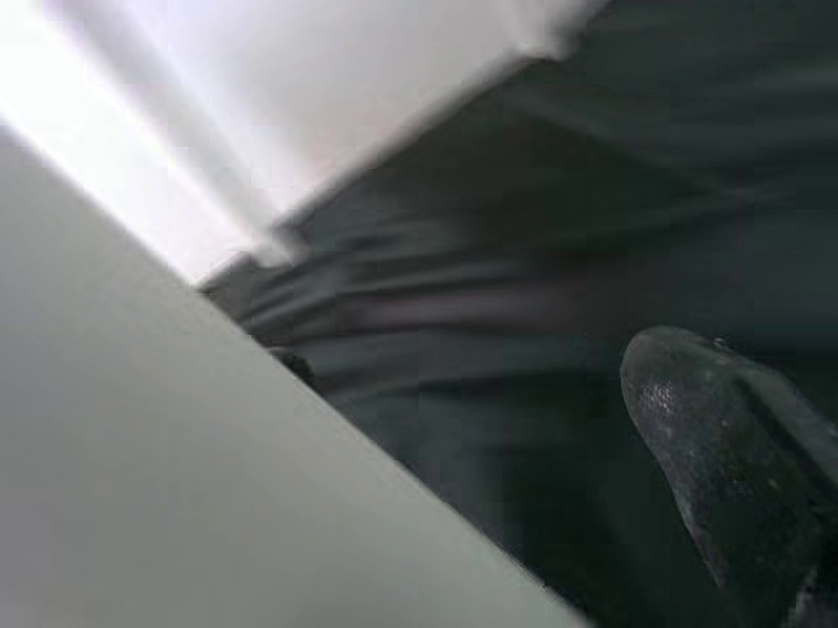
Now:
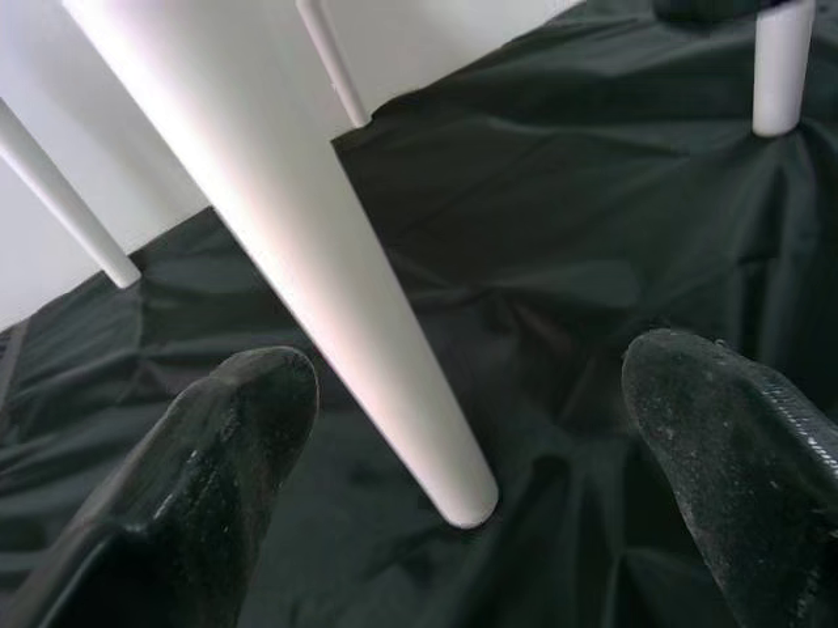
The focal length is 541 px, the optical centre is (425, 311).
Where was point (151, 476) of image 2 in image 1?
on the gripper
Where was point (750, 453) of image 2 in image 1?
on the gripper
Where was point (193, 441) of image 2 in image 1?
on the gripper
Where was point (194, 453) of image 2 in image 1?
on the gripper
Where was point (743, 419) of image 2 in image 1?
on the gripper
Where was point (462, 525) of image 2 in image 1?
hidden
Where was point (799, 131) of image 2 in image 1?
out of view
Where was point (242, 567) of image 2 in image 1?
on the gripper
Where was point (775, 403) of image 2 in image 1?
on the gripper
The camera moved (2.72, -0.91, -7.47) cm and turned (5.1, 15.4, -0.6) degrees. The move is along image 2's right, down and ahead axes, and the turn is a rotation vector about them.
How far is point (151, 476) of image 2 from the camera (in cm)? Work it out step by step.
Same point in image 1: it moves with the camera, so can't triangulate
Depth ≈ 6.0 cm
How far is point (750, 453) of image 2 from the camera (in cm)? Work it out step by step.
Same point in image 1: it moves with the camera, so can't triangulate
Depth ≈ 6.9 cm
